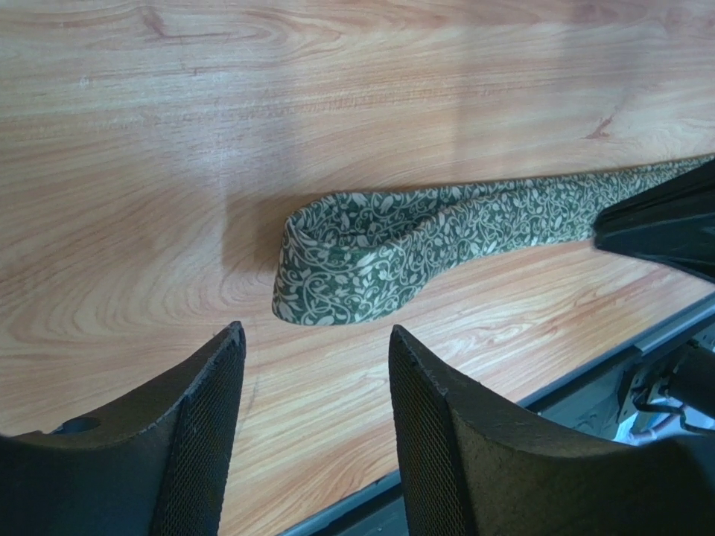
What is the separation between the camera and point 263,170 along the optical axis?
17.7 centimetres

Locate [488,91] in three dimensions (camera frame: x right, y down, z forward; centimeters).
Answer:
(6.1, -8.3, 23.1)

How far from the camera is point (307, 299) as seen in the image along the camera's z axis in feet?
0.56

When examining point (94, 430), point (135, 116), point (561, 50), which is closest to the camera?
point (94, 430)

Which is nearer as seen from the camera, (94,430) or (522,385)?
(94,430)

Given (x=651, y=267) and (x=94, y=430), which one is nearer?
(x=94, y=430)

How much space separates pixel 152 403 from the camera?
0.265ft

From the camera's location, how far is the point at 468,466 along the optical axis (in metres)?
0.07

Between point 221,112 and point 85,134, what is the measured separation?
4.3cm

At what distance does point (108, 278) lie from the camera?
0.16m

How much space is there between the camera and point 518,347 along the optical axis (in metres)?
0.35

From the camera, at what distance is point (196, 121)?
156 mm

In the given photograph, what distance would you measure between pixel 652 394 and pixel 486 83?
0.43m

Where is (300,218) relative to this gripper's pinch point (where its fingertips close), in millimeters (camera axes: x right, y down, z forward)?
(-9, -39, 34)

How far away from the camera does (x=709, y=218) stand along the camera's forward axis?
186 mm

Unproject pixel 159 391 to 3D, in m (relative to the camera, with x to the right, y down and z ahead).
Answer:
(-0.037, 0.023, 0.087)

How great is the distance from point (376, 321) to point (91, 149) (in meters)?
0.15

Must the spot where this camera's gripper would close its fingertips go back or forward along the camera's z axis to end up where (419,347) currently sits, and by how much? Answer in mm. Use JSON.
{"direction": "back", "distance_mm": 26}

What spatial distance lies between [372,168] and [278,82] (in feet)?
0.19

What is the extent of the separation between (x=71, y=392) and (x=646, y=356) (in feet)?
1.69

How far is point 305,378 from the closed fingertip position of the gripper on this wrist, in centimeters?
9.1

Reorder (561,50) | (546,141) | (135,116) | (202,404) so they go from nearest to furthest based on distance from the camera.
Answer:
1. (202,404)
2. (135,116)
3. (561,50)
4. (546,141)

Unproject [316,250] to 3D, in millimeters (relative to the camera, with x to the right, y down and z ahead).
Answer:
(-15, -6, 165)

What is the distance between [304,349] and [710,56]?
1.115 feet

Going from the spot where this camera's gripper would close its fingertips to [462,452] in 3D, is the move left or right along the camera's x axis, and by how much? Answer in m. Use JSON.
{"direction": "right", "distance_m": 0.028}

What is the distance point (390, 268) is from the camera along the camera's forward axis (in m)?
0.18

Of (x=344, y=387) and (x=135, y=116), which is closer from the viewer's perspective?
(x=135, y=116)
